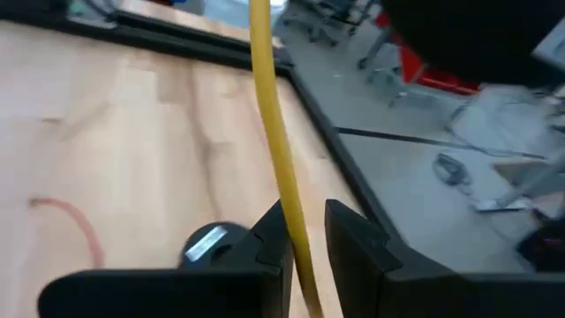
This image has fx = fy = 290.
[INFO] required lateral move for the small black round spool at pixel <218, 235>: Left.
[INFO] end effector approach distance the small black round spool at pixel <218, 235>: 9.0cm.
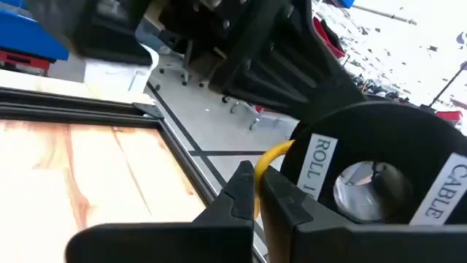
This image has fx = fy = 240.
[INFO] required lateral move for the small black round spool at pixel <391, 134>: Right.
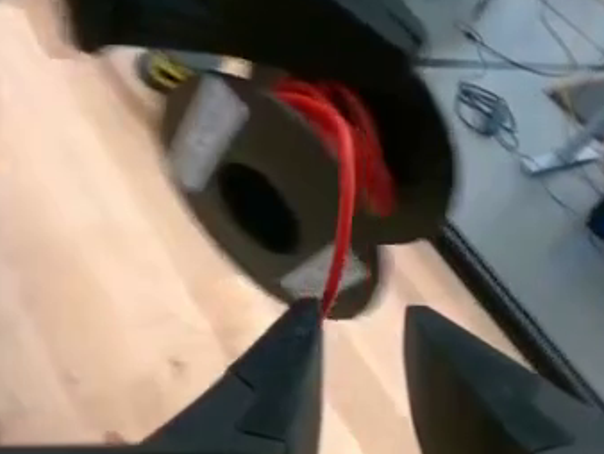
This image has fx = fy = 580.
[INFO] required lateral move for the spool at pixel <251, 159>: Left.
